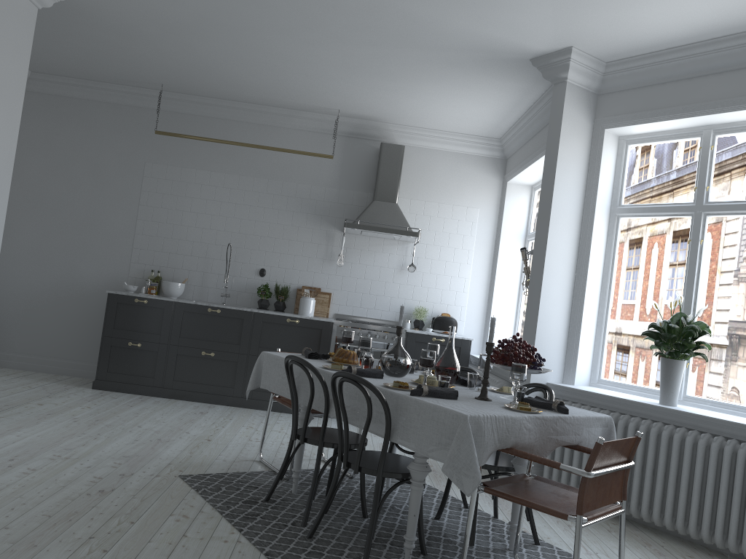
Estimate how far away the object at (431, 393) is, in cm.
319.4
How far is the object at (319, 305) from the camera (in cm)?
744.4
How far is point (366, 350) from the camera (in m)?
3.877
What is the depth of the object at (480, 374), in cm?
372.0
